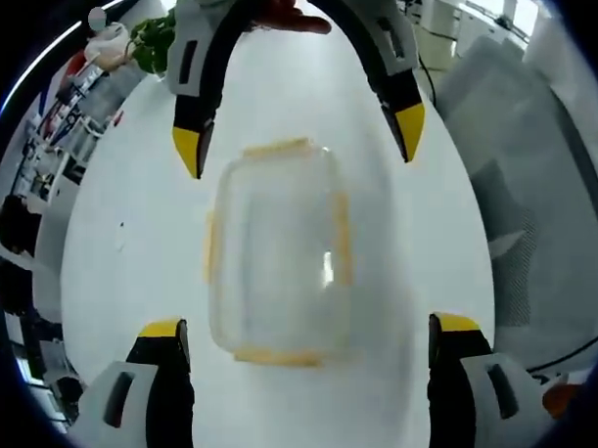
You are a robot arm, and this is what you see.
1. Depth to the spot at pixel (395, 233), please. Use centimeters. Return JSON.
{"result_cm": 20.7}
2. Depth to the spot at pixel (264, 153), please. Use centimeters. Return JSON.
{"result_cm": 27.7}
3. Depth to the spot at pixel (294, 54), please. Use centimeters. Return JSON.
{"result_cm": 37.9}
4. Depth to the spot at pixel (362, 256), please. Use centimeters. Return JSON.
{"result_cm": 20.7}
5. Depth to the spot at pixel (190, 273), please. Use centimeters. Return JSON.
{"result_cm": 24.1}
6. Depth to the spot at pixel (311, 261), please. Use centimeters. Return JSON.
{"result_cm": 21.6}
